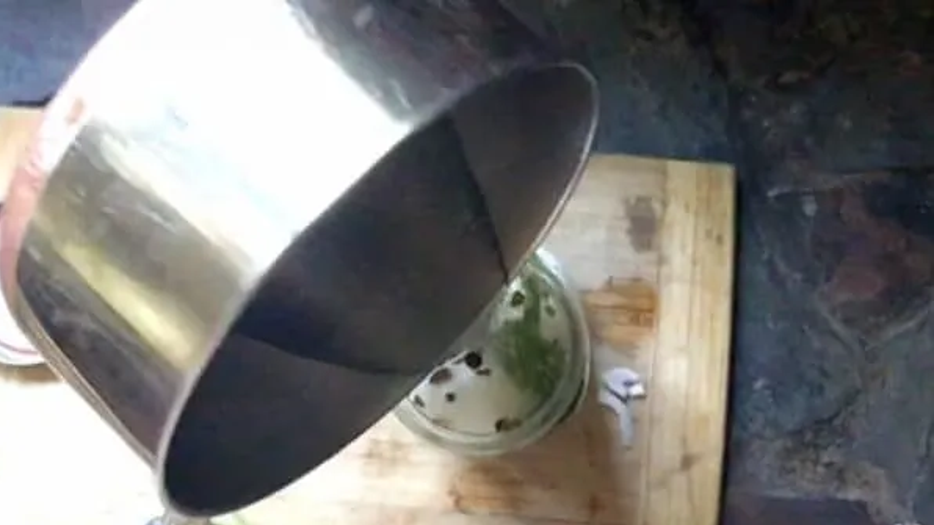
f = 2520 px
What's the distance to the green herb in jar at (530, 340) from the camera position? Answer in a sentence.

The green herb in jar at (530, 340) sits about 43 inches away.

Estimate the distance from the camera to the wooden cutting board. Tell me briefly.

Maybe 43 inches.

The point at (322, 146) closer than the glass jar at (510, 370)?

Yes.

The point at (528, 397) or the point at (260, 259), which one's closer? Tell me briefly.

The point at (260, 259), I think.

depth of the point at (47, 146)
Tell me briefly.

It's about 33 inches away.

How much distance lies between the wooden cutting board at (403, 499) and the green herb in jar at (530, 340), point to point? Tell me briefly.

Around 3 inches, point to point.

